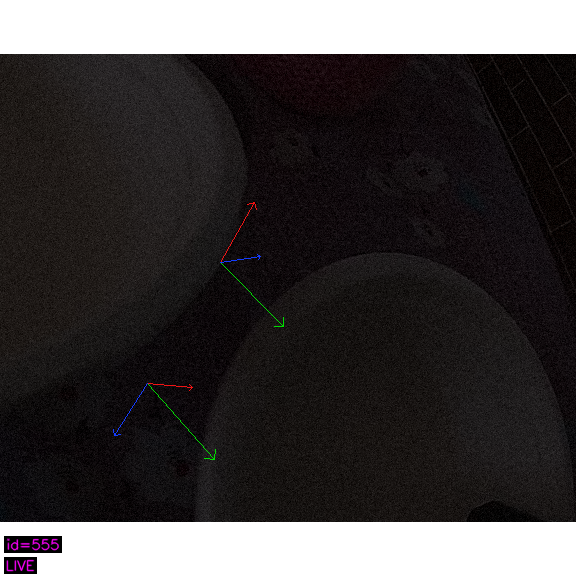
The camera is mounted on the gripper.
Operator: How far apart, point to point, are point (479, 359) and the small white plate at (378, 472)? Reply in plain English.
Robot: Straight-line distance, point (479, 359) to the small white plate at (378, 472): 2 inches.
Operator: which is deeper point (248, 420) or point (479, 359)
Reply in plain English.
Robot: Looking at point (248, 420) and point (479, 359), the one further back is point (479, 359).
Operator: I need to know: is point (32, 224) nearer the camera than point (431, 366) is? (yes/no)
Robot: Yes.
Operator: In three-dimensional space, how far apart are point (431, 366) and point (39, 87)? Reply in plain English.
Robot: Measured in 3D, the distance from point (431, 366) to point (39, 87) is 6 inches.
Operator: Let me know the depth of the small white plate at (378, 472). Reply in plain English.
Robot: The distance from the camera to the small white plate at (378, 472) is 6 inches.
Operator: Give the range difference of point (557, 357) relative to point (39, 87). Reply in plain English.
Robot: The extra depth of point (557, 357) over point (39, 87) is 4 inches.
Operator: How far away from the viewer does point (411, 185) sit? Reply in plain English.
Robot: Point (411, 185) has a depth from the camera of 10 inches.
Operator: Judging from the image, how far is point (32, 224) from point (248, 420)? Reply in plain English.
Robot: The distance of point (32, 224) from point (248, 420) is about 3 inches.
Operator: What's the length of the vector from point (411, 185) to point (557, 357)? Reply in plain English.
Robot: Taking depth into account, point (411, 185) and point (557, 357) are 5 inches apart.
